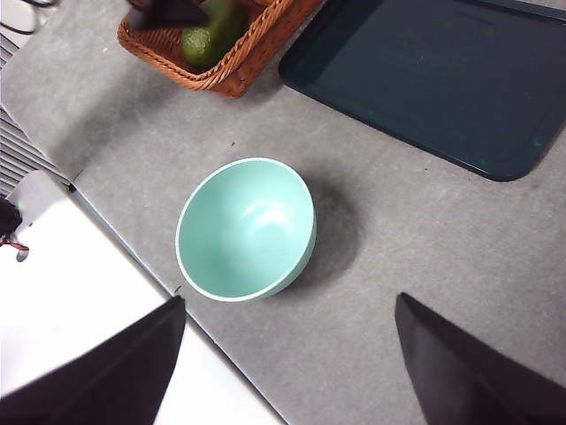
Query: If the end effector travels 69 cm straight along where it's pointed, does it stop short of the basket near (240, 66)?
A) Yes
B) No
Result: B)
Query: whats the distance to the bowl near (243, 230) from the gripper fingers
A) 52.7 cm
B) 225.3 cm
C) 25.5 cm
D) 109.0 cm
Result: C)
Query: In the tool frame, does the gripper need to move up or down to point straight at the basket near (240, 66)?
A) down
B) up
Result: B)
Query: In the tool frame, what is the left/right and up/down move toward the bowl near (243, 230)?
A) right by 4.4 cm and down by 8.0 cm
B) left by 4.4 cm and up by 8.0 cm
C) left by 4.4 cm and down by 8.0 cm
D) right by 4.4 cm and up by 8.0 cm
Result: C)
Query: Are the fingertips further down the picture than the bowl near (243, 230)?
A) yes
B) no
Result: A)
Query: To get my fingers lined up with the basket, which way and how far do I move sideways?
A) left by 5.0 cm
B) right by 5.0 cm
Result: A)
